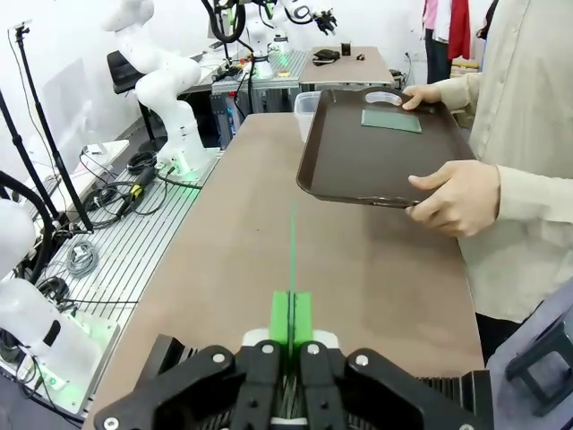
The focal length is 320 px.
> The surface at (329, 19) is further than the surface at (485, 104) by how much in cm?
141.3
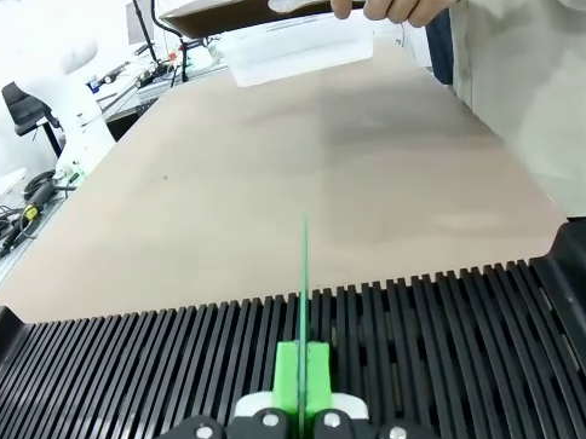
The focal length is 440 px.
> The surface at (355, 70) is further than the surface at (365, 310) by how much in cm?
53.9
